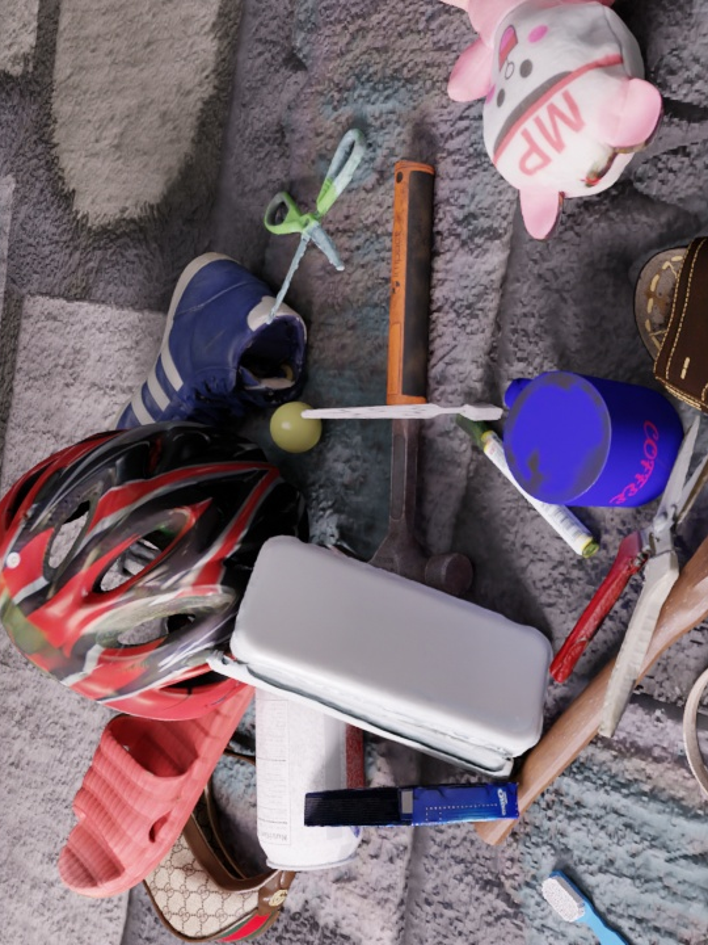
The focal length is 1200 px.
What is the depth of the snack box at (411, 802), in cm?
80.7
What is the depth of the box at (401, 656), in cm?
79.5
